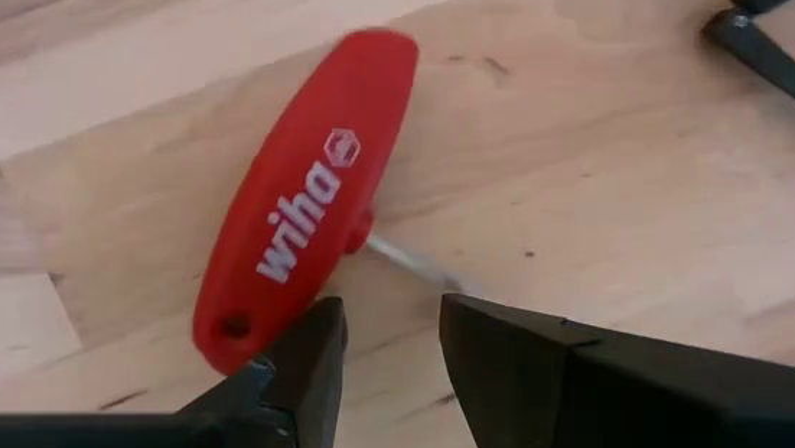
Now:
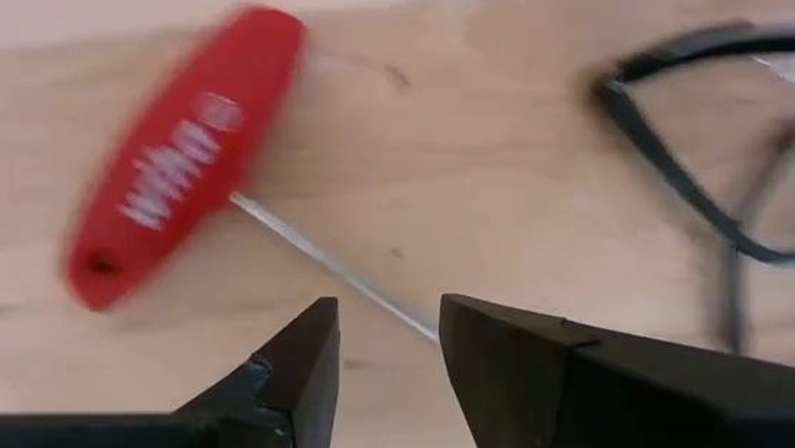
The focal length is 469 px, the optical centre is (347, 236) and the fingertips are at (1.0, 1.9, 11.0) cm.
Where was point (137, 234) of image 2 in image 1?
[265, 290]
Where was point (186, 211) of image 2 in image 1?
[314, 258]
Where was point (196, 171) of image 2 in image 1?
[319, 212]
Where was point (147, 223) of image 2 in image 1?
[273, 275]
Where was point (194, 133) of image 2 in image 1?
[315, 174]
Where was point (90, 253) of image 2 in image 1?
[220, 319]
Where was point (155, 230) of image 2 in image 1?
[281, 281]
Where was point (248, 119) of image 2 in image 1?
[365, 147]
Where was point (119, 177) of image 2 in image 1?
[239, 234]
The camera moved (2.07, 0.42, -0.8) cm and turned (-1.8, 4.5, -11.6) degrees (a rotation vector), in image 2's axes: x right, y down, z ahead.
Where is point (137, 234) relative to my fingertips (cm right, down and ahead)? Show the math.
Match in image 1: (265, 290)
Lens distortion: small
With the camera's turn undone = (265, 290) rotated by (1.8, -4.5, 11.6) degrees = (219, 254)
Shift in x = 219 - 137 = 82 px
Pixels from centre = 219 - 347 = -128 px
Depth = (focal length * move right - pixels from centre * move ahead) / shift = (469 * 2.07 - (-128) * (-0.8)) / 82 = (970.83 - 102.4) / 82 = 868.43 / 82 = 10.6 cm
Right of the camera = (x - centre x) * depth / focal length = (137 - 347) * 10.6 / 469 = -4.7 cm
Down from the camera = (y - centre y) * depth / focal length = (234 - 236) * 10.6 / 469 = 0.0 cm
From the fingertips = (right, down, depth) - fingertips = (-4.7, 0.0, 10.6) - (1.0, 1.9, 11.0) = (-5.7, -1.9, -0.4) cm
If I closed now, would that point be between the fingertips? no
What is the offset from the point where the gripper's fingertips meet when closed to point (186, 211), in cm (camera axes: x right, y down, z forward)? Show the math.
Match in image 1: (314, 258)
Lens distortion: small
With the camera's turn undone = (314, 258) rotated by (1.8, -4.5, 11.6) degrees = (275, 233)
Shift in x = 275 - 186 = 89 px
Pixels from centre = 275 - 347 = -72 px
Depth = (focal length * move right - pixels from centre * move ahead) / shift = (469 * 2.07 - (-72) * (-0.8)) / 89 = (970.83 - 57.6) / 89 = 913.23 / 89 = 10.3 cm
Right of the camera = (x - centre x) * depth / focal length = (186 - 347) * 10.3 / 469 = -3.5 cm
Down from the camera = (y - centre y) * depth / focal length = (211 - 236) * 10.3 / 469 = -0.5 cm
From the fingertips = (right, down, depth) - fingertips = (-3.5, -0.5, 10.3) - (1.0, 1.9, 11.0) = (-4.5, -2.4, -0.7) cm
If I closed now, would that point be between the fingertips? no
